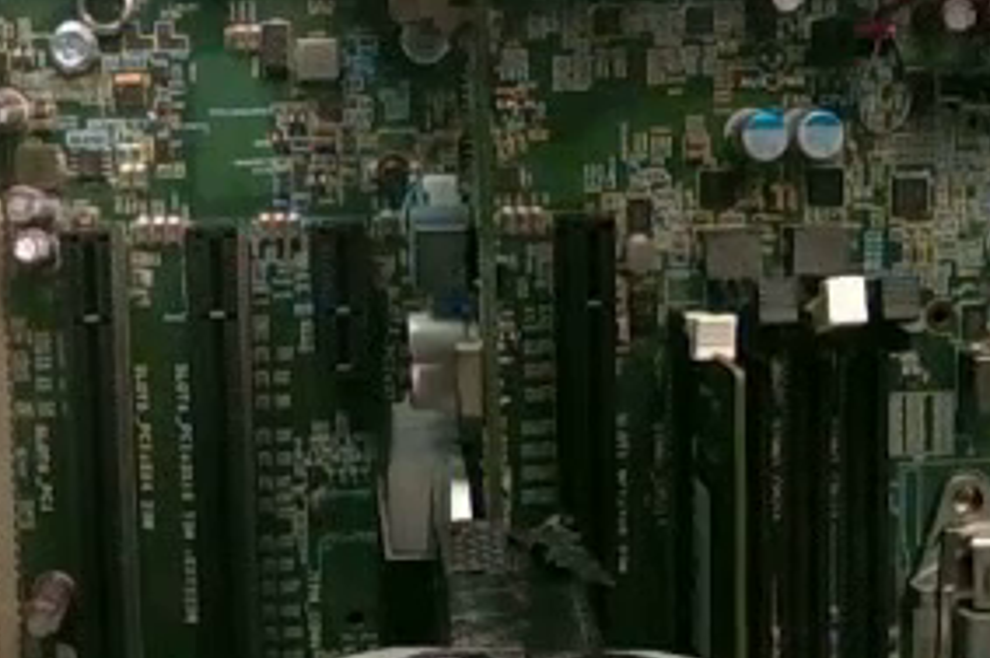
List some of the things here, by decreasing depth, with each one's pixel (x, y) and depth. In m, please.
- black RAM slot: [582, 246], 0.233 m
- black RAM slot: [341, 253], 0.232 m
- blue silver capacitor: [820, 134], 0.230 m

